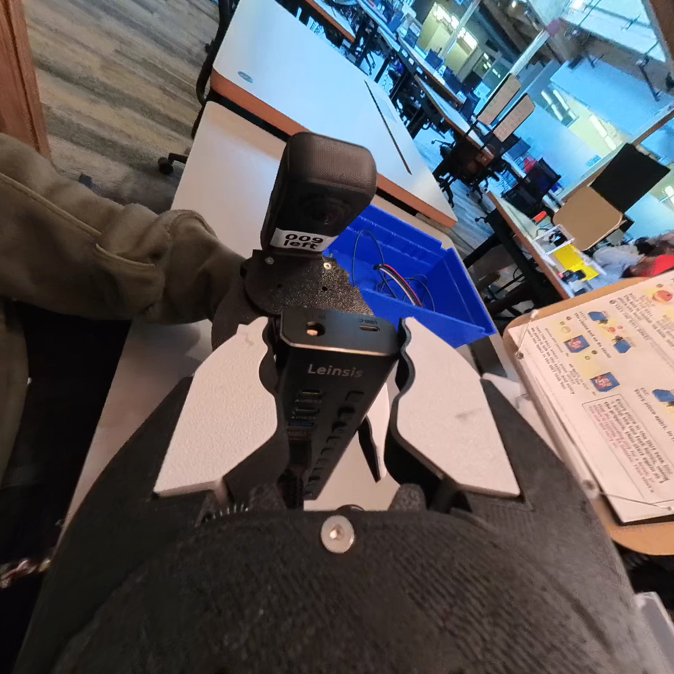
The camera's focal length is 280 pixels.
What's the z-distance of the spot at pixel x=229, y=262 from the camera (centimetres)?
About 22.5cm from the camera.
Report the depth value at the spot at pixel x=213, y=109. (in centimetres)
Somewhere near 56.1cm.
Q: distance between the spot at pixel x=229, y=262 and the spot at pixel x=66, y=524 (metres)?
Roughly 0.206m in a straight line.
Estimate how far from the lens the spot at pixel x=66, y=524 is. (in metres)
The spot at pixel x=66, y=524 sits about 0.183m away.
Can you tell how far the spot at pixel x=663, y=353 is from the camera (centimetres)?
Roughly 38.7cm.
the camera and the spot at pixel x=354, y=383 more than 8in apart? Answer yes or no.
no
